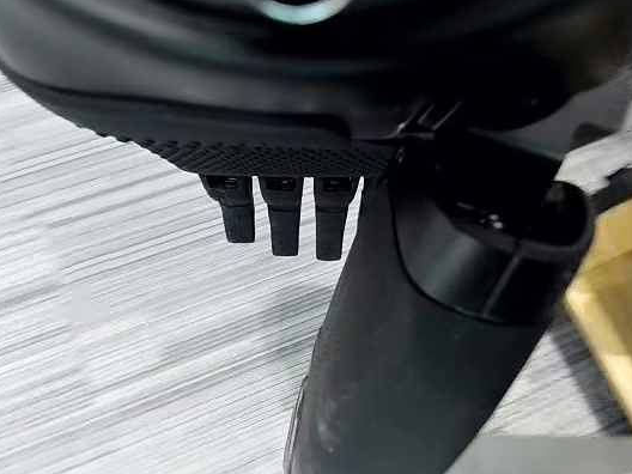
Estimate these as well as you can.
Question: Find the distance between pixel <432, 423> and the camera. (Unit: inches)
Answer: 2.9 in.

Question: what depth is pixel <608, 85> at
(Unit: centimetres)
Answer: 5.3 cm.

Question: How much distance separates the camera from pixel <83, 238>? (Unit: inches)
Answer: 23.3 in.

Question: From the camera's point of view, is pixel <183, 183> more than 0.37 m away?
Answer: Yes.

